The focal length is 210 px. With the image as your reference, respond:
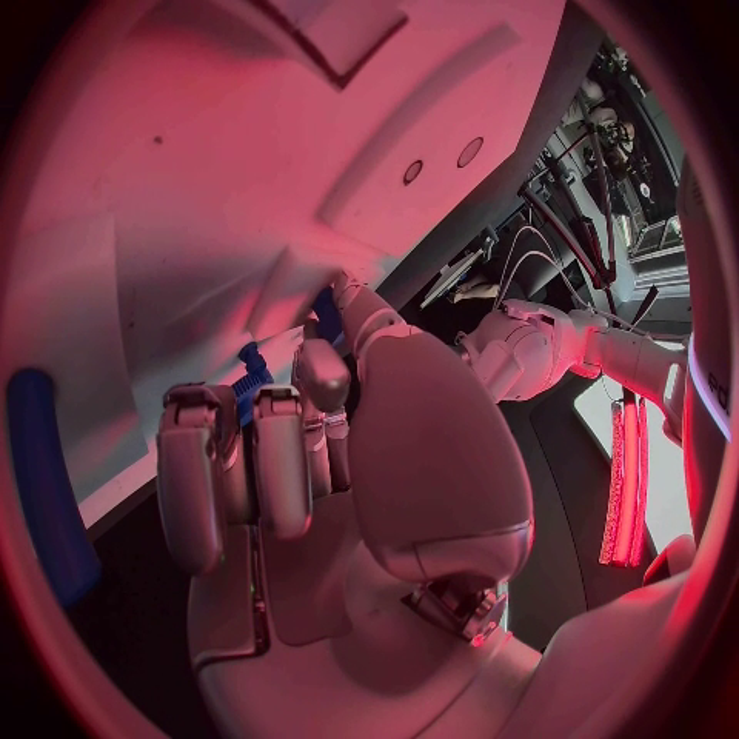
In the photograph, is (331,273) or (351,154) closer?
(351,154)

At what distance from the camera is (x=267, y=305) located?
9.8 centimetres

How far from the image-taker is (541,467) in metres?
1.514

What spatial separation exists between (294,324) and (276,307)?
0.109ft

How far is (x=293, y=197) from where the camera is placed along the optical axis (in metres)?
0.063

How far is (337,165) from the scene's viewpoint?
6.3 centimetres

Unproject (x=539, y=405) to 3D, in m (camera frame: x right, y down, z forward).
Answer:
(2.182, 0.368, 2.007)

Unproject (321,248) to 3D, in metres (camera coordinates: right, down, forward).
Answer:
(-0.022, -0.049, 0.097)

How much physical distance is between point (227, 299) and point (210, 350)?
0.031 meters

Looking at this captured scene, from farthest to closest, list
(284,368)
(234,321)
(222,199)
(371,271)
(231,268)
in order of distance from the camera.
1. (284,368)
2. (371,271)
3. (234,321)
4. (231,268)
5. (222,199)

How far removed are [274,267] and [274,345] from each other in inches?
3.14

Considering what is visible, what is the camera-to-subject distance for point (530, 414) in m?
2.102

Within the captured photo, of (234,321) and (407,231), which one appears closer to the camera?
(234,321)

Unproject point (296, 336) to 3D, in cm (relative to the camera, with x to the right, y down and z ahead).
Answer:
(-5.9, -2.3, 17.6)

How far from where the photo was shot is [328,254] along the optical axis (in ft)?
0.347

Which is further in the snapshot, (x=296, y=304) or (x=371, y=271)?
(x=371, y=271)

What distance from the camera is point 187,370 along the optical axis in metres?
0.086

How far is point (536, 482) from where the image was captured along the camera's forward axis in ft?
4.803

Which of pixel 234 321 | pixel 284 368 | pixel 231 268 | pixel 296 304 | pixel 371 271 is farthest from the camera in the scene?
pixel 284 368

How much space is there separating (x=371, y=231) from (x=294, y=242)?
0.150 ft

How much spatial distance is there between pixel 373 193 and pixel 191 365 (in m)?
0.113

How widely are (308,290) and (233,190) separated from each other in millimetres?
73

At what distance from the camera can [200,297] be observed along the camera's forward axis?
6.4 centimetres
